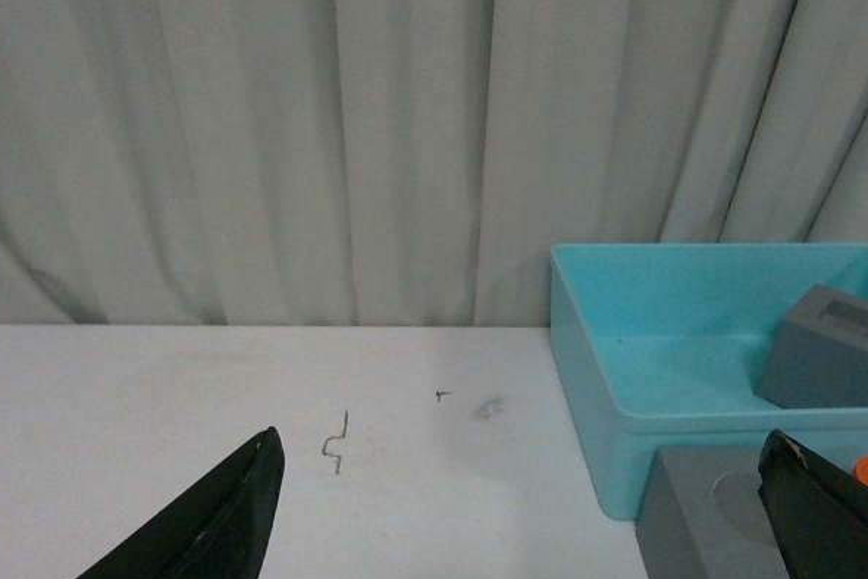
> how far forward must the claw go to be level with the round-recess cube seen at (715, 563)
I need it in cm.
10.5 cm
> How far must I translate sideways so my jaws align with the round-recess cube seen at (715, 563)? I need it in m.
right 0.116 m
